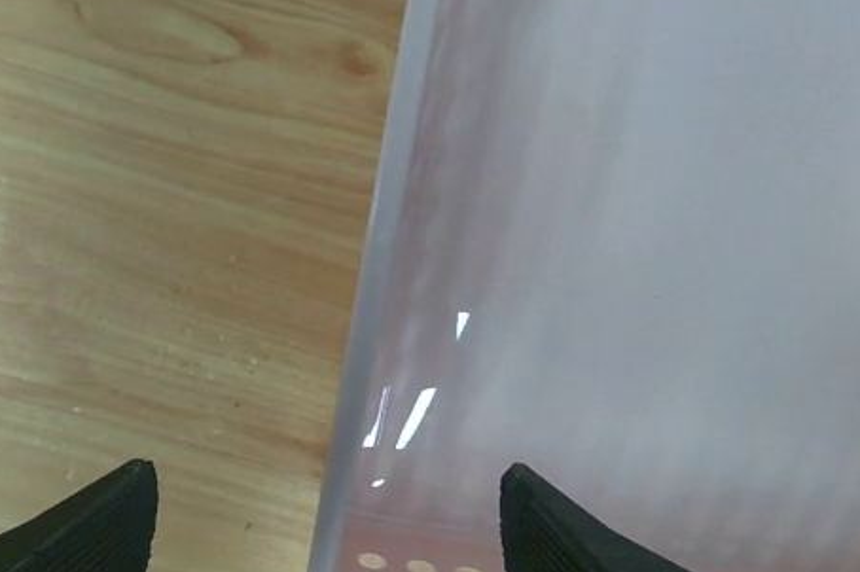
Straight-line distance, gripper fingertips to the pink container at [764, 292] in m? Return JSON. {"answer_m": 0.168}
